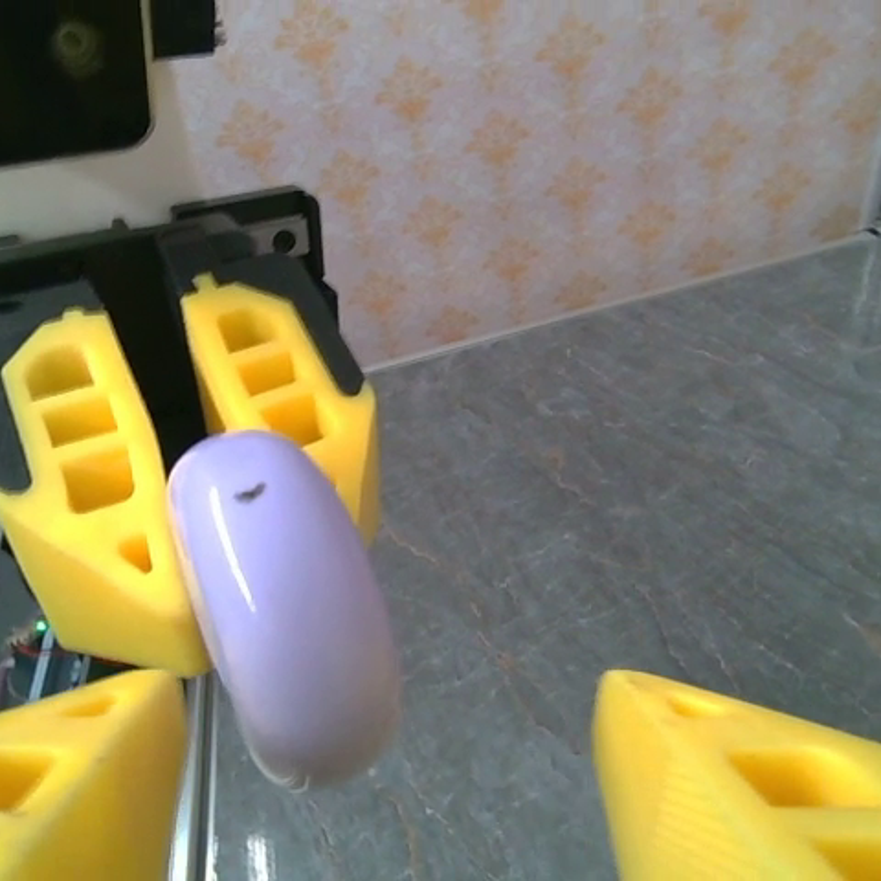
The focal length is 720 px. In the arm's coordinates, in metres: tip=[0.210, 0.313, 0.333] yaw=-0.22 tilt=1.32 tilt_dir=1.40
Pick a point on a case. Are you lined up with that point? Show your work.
Case: at (289, 606)
Where the gripper would land if lowered straight down: (392, 704)
Error right in the image ≈ -0.010 m
Error up in the image ≈ 0.006 m
Image right, in the arm's axes = (cos(yaw), sin(yaw)) = (cos(-0.22), sin(-0.22)) = (0.976, -0.218)
Image up, in the arm's axes = (-sin(yaw), cos(yaw)) = (0.218, 0.976)
Move = error right × image right + error up × image up = -0.010 × (0.976, -0.218) + 0.006 × (0.218, 0.976) = (-0.008, 0.008) m
New position = tip + move = (0.210, 0.313) + (-0.008, 0.008) = (0.202, 0.321) m
Length of the move = √((-0.008)² + 0.008²) = 0.011 m
Lined up (within 0.02 m)? 0.011 < 0.02, so yes
